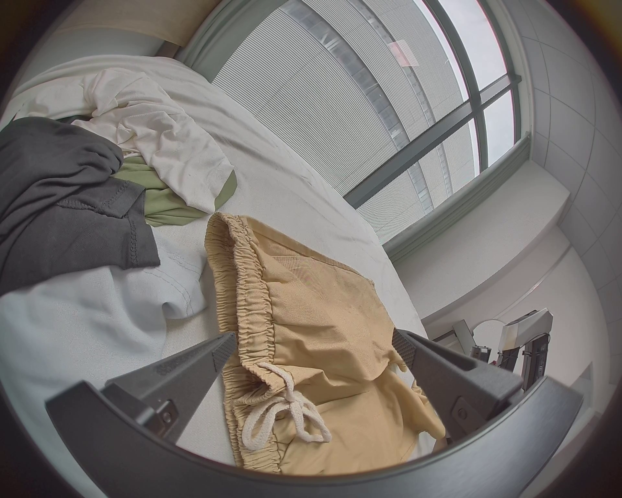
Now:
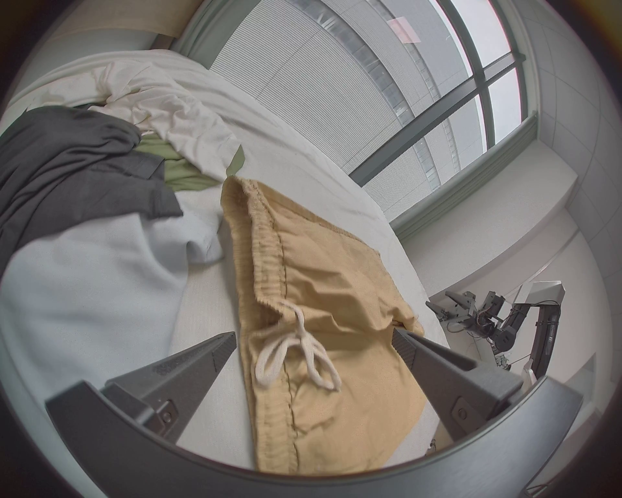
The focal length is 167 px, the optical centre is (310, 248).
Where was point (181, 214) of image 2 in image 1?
[158, 263]
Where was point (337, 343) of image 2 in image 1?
[328, 395]
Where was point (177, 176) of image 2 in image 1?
[159, 208]
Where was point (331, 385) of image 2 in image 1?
[321, 439]
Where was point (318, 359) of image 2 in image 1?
[307, 418]
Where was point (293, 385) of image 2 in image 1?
[282, 445]
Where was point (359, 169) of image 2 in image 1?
[354, 190]
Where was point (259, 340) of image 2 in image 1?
[245, 406]
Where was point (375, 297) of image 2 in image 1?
[369, 342]
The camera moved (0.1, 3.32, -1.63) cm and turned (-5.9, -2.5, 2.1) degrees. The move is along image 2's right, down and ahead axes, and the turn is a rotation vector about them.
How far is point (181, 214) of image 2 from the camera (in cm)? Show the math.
Match in image 1: (158, 263)
Lens distortion: too large to triangulate
Depth ≈ 11.7 cm
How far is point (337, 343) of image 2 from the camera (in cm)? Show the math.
Match in image 1: (328, 395)
Lens distortion: too large to triangulate
Depth ≈ 18.1 cm
